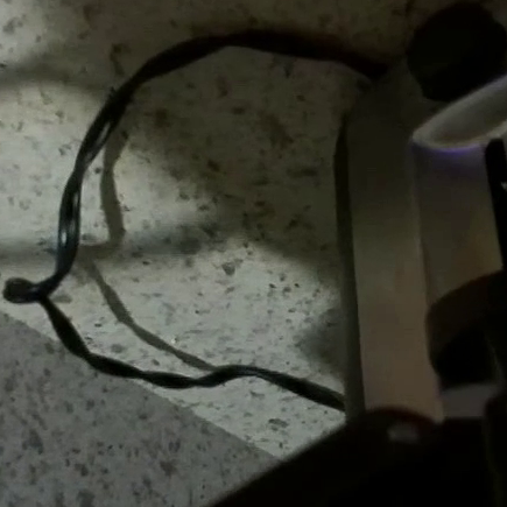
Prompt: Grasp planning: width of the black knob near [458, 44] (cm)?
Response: approx. 2.8 centimetres

